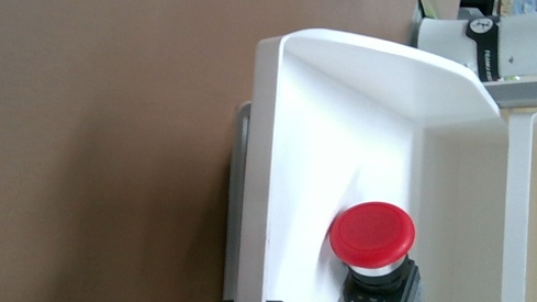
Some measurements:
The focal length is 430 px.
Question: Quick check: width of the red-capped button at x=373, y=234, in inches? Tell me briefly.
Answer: For the red-capped button at x=373, y=234, the width is 1.7 inches.

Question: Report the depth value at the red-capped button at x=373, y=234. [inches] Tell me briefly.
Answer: The red-capped button at x=373, y=234 sits 8.8 inches from the camera.

